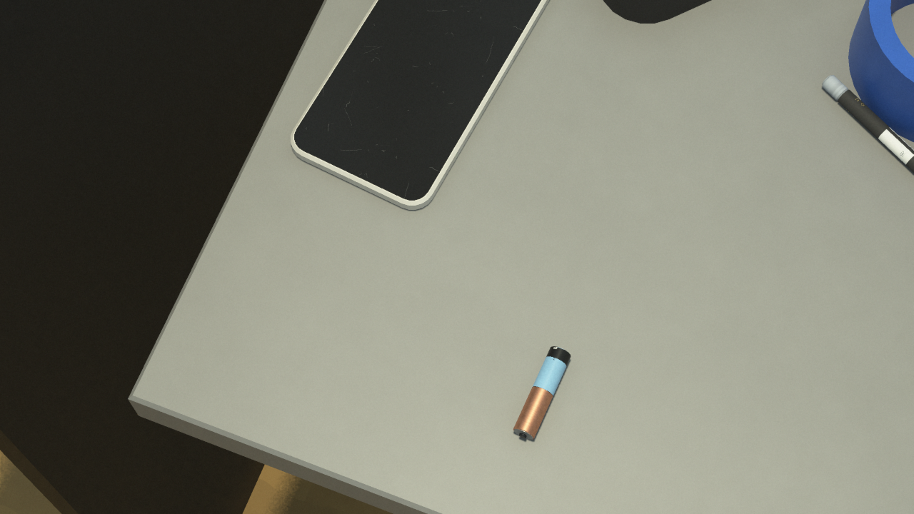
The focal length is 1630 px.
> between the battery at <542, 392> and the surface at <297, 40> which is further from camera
the surface at <297, 40>
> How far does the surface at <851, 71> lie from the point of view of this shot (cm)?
around 82.0 centimeters
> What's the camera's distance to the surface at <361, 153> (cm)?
around 80.1 centimeters
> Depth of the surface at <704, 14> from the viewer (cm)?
around 83.8 centimeters
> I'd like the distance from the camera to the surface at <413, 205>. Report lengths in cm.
around 79.1 centimeters
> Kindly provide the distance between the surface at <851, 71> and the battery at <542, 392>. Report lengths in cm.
around 23.4 centimeters
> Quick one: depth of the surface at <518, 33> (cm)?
around 82.6 centimeters
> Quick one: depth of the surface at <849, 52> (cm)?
around 82.5 centimeters
